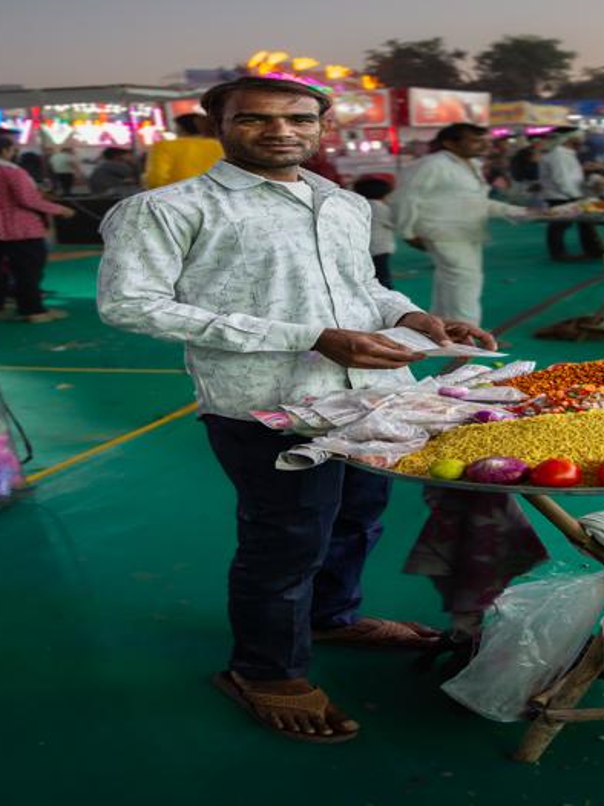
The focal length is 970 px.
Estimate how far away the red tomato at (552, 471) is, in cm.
173.9
